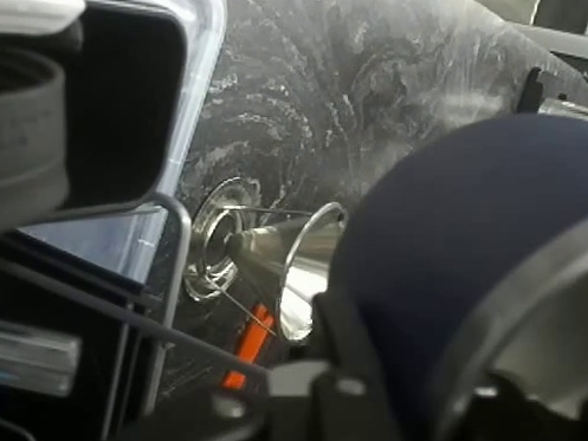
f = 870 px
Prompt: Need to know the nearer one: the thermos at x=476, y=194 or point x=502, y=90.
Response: The thermos at x=476, y=194.

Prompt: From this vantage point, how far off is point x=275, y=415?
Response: ~13cm.

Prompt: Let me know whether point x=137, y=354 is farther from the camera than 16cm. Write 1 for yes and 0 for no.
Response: 1

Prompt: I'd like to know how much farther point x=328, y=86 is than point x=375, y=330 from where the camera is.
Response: ~61cm.

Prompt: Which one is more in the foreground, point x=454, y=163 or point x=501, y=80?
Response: Point x=454, y=163.

